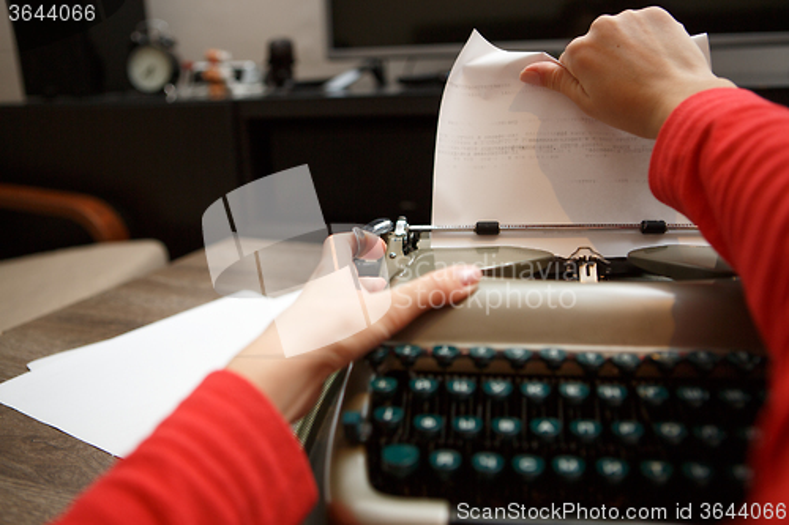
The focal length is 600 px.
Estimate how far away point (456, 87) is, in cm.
52.3
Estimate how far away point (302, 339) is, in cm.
37.1
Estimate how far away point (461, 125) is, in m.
0.518
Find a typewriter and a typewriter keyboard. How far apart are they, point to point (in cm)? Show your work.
Typewriter: pixel (551, 394), depth ≈ 37.8 cm
Typewriter keyboard: pixel (560, 424), depth ≈ 35.2 cm
Difference across the image ≈ 1.2 cm
Depth difference = 37.8 − 35.2 = 2.6 cm
Total distance = √(difference across the image² + depth difference²) = √(1.2² + 2.6²) = 2.9 cm
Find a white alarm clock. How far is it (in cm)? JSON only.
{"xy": [152, 59], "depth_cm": 122.9}
